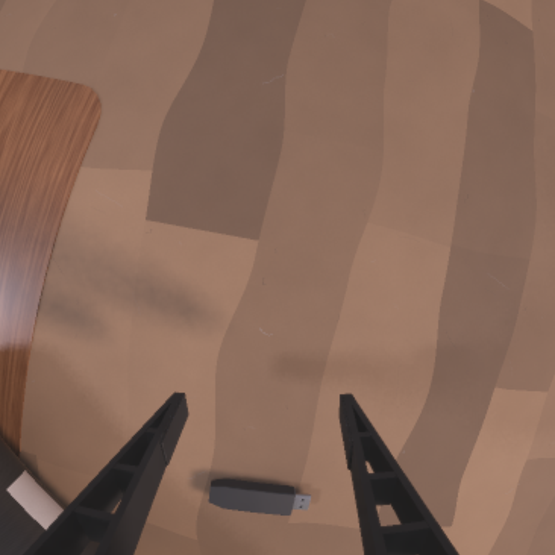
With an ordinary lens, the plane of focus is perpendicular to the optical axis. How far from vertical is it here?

Approximately 85 degrees.

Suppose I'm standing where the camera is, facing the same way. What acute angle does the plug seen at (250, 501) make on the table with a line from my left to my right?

Approximately 10 degrees.

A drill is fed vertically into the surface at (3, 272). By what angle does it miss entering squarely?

Approximately 0 degrees.

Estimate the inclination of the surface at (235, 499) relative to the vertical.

Approximately 90 degrees.

